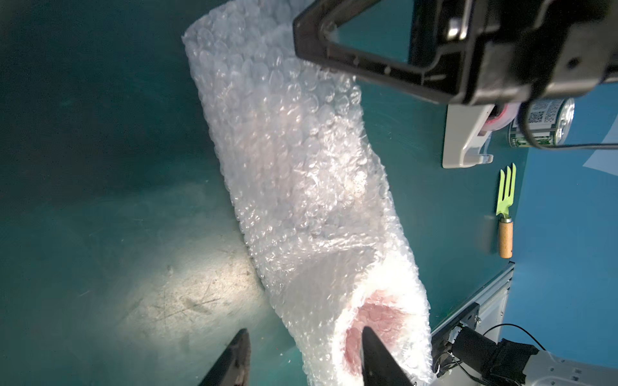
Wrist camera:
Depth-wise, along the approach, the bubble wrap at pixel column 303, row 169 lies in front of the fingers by 6 cm.
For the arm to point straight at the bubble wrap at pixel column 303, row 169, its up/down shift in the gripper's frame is 4 cm up.
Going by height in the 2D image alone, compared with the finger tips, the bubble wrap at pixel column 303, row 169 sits higher.
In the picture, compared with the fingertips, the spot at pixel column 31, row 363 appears lower.
